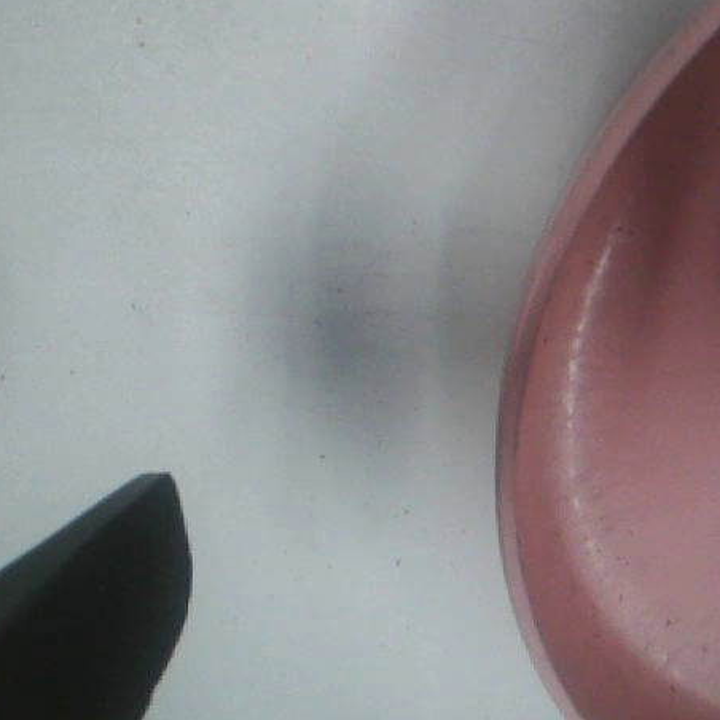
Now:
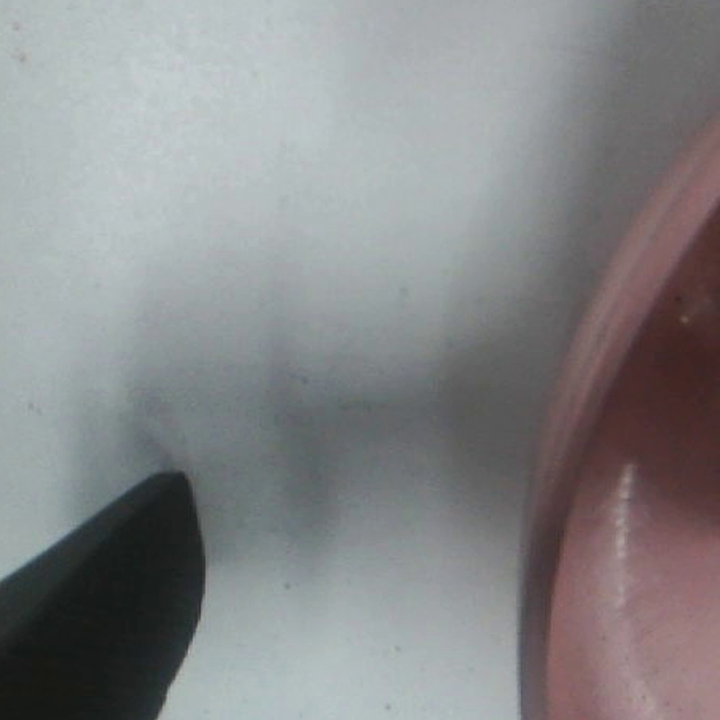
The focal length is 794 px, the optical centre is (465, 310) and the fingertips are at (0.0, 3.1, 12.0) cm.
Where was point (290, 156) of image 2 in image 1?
[332, 118]
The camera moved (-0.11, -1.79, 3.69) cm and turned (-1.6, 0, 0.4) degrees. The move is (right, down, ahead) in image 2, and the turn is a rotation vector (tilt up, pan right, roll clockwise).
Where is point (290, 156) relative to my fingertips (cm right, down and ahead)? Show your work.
In image 1: (332, 118)
Lens distortion: small
Corrected for the turn = (332, 118) rotated by (1.6, 0, -0.4) degrees = (330, 95)
Shift in y = 95 - 156 = -61 px
Pixels from centre = 95 - 310 = -215 px
Depth = (focal length · move down - pixels from centre · move ahead) / shift = (794 · (-1.79) - (-215) · 3.69) / (-61) = (-1421.26 - (-793.35)) / (-61) = -627.91 / (-61) = 10.3 cm
Right of the camera = (x - centre x) · depth / focal length = (290 - 465) · 10.3 / 794 = -2.3 cm
Down from the camera = (y - centre y) · depth / focal length = (156 - 310) · 10.3 / 794 = -2.0 cm
Offset = (right, down, depth) - fingertips = (-2.3, -2.0, 10.3) - (0.0, 3.1, 12.0) = (-2.3, -5.1, -1.7) cm
Between the fingers? no
